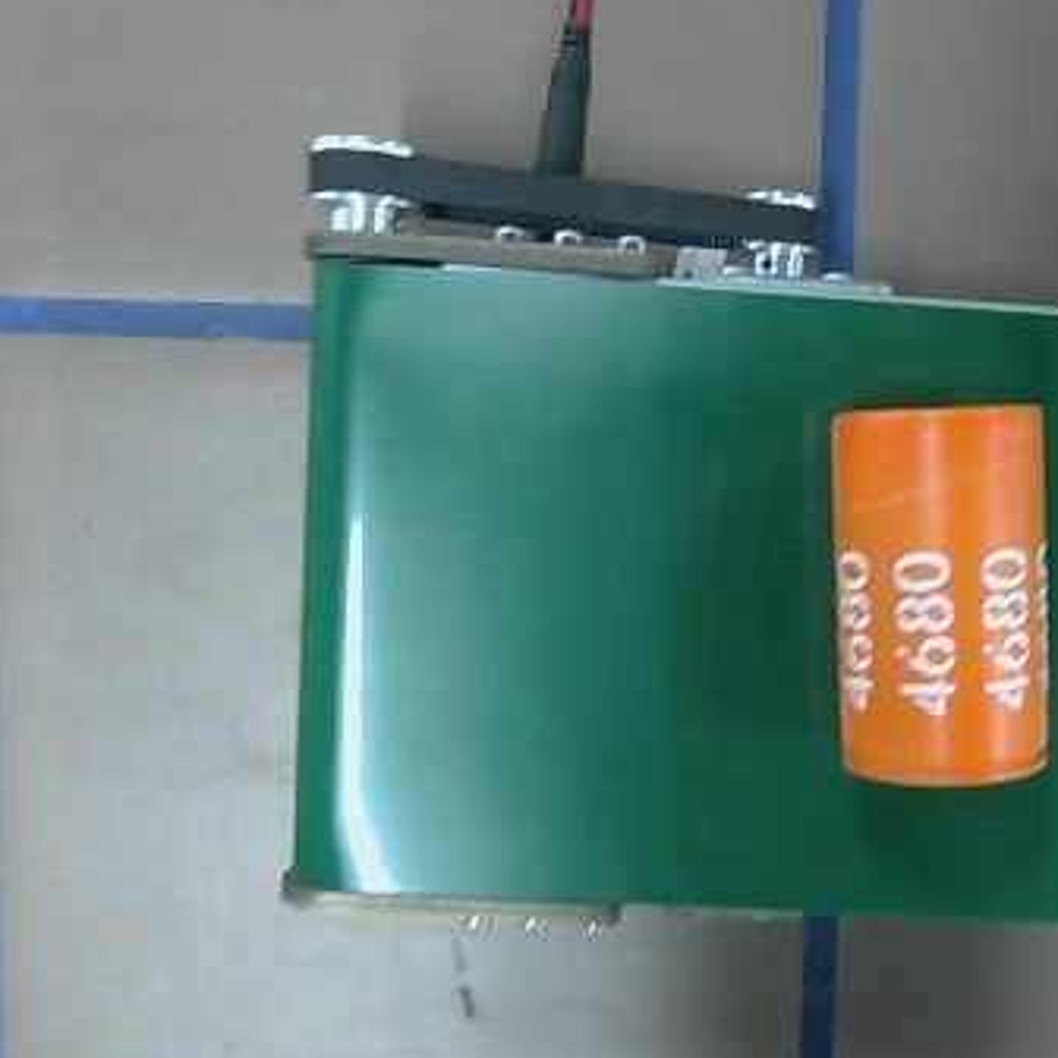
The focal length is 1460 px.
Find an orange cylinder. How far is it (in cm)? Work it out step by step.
Position in the image: (943, 602)
Edges: (937, 407), (945, 785)
Apparent size = sqrt((945 - 937)^2 + (785 - 407)^2) = 378 px
Real size: about 8.1 cm
Distance = focal length * real size / apparent size = 1460 * 8.1 / 378 = 31.3 cm
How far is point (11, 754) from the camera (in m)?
0.411
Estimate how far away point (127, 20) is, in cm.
39.4
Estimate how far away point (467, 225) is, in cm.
34.7
